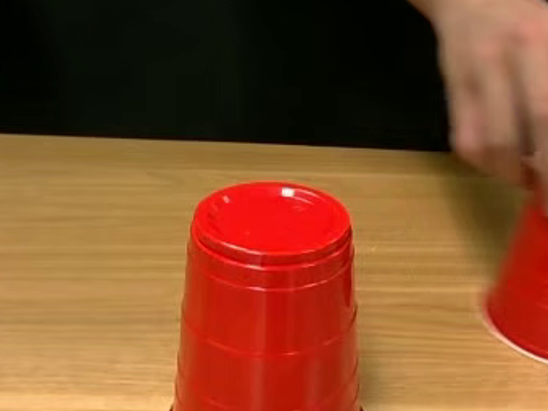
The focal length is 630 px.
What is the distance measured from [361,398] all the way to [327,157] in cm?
32.1

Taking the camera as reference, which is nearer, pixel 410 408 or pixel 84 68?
pixel 410 408

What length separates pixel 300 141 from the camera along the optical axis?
0.694 m

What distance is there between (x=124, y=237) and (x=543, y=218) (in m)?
0.278

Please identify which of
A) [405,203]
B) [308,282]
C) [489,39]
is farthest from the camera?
[405,203]

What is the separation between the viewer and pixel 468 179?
0.564 m

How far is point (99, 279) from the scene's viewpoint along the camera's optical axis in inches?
15.88

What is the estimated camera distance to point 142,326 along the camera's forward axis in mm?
362

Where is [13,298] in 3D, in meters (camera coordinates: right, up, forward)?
(-0.155, -0.056, 0.381)

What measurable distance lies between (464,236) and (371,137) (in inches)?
9.38

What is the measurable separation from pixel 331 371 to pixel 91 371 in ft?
0.478

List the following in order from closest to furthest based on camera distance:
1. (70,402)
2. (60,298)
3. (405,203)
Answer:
(70,402)
(60,298)
(405,203)

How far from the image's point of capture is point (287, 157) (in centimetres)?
59.6

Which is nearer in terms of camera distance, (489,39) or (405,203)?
(489,39)

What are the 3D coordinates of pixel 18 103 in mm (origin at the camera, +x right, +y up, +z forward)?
(-272, 108, 696)

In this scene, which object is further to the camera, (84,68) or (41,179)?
(84,68)

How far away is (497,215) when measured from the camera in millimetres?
503

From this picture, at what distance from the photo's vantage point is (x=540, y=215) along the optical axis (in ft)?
1.092

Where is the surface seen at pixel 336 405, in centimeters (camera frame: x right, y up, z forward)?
(2.5, -8.2, 25.2)

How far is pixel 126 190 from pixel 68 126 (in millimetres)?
226

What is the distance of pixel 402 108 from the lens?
66.7 cm

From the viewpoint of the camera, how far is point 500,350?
349 mm

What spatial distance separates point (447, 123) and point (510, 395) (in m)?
0.402
